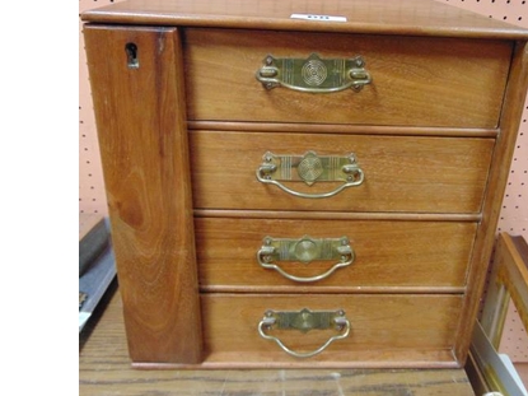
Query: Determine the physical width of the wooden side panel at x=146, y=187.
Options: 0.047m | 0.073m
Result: 0.073m
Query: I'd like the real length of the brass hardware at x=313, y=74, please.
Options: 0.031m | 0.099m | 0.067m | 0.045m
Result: 0.099m
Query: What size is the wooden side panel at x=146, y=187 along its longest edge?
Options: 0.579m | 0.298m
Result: 0.298m
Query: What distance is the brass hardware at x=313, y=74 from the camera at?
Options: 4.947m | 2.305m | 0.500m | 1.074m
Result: 0.500m
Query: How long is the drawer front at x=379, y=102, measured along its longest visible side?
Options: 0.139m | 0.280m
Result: 0.280m
